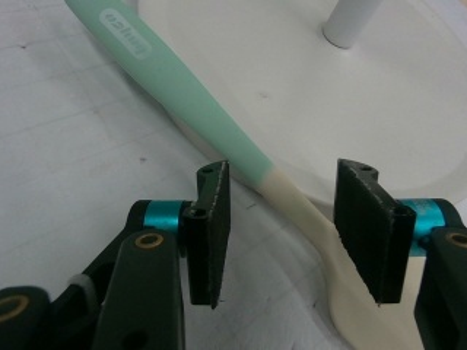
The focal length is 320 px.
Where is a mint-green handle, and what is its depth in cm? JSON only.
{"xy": [145, 56], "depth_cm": 11.5}
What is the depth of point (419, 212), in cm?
7.6
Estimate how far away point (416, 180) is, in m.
0.145
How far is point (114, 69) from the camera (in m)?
0.136
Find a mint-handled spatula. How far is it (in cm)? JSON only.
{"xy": [377, 327], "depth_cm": 9.7}
